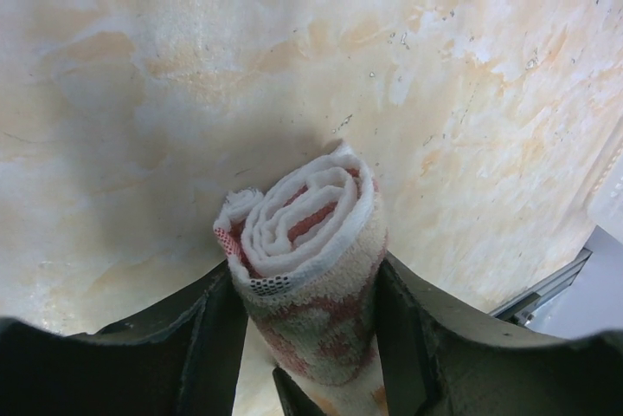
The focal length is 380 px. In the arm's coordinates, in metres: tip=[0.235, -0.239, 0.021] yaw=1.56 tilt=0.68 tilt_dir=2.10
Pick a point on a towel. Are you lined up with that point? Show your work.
Towel: pixel (303, 234)
Spot straight below the gripper: (308, 256)
Error right in the picture ≈ -0.011 m
Error up in the picture ≈ 0.022 m
Picture right, in the arm's axes = (cos(yaw), sin(yaw)) = (cos(1.56), sin(1.56)) = (0.011, 1.000)
Picture up, in the arm's axes = (-sin(yaw), cos(yaw)) = (-1.000, 0.011)
Move = error right * picture right + error up * picture up = -0.011 * (0.011, 1.000) + 0.022 * (-1.000, 0.011) = (-0.022, -0.011) m
Goal = tip + move = (0.235, -0.239) + (-0.022, -0.011) = (0.213, -0.250) m
Length of the move = sqrt((-0.022)^2 + (-0.011)^2) = 0.025 m
Lined up (within 0.02 m)? 0.025 >= 0.02, so no
